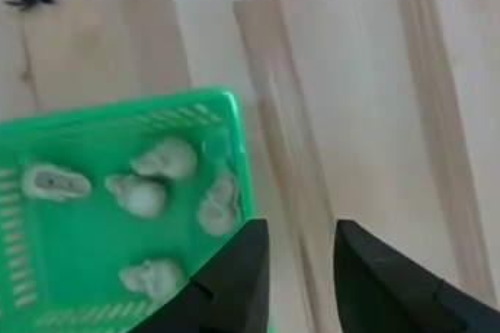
If a printed copy of the photo were rotated by 180 degrees twice, where would the green tray near column 31, row 255 be, right or left? Answer: left
Which side edge of the image, right or left, would the green tray near column 31, row 255 reach if pushed sideways along the longest route out? Answer: right
